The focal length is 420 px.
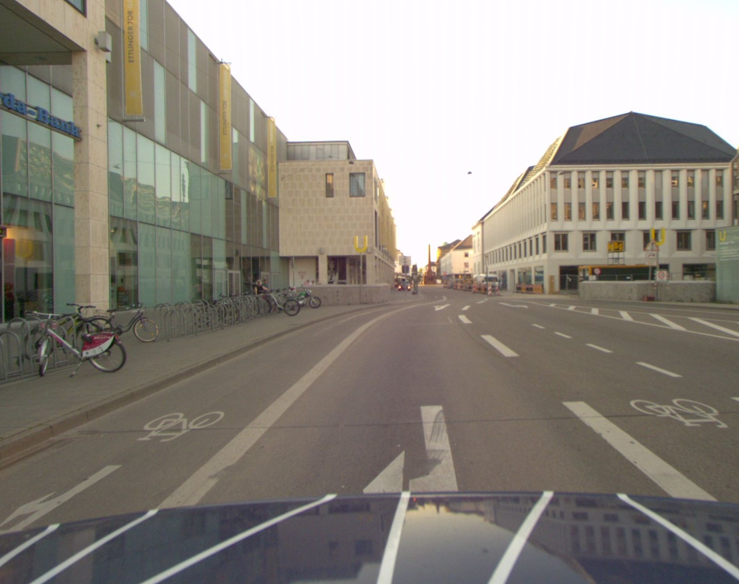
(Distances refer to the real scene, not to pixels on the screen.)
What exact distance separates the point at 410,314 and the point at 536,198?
111 feet

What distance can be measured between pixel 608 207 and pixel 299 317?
3697 cm

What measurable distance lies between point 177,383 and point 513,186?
224 ft

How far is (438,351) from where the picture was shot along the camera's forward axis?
917 centimetres

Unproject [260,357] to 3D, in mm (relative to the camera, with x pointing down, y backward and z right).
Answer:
(1451, -9603, -2348)

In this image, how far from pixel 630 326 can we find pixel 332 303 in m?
18.0

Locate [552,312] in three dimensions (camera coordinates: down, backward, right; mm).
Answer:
(852, -17028, 7751)

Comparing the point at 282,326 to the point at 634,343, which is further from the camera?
the point at 282,326

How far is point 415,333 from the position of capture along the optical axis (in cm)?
1248

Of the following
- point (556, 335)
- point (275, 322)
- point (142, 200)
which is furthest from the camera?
point (142, 200)

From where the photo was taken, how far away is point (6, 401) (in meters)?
6.57

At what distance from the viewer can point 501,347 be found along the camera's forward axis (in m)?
9.27

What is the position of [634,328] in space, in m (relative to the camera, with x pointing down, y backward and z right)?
(1.02, -11.16, 7.43)

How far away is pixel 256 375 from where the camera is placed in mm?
7823

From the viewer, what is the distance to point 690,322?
42.2ft

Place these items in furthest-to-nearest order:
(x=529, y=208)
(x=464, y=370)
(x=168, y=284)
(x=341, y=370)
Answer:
(x=529, y=208) → (x=168, y=284) → (x=341, y=370) → (x=464, y=370)

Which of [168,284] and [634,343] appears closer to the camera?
[634,343]

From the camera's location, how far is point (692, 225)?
40.1 metres

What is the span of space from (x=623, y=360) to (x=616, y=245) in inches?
1325

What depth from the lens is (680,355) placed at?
24.6 feet

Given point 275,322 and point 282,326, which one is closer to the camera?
point 282,326

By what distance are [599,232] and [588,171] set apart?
6.39 m

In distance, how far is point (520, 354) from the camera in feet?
27.7
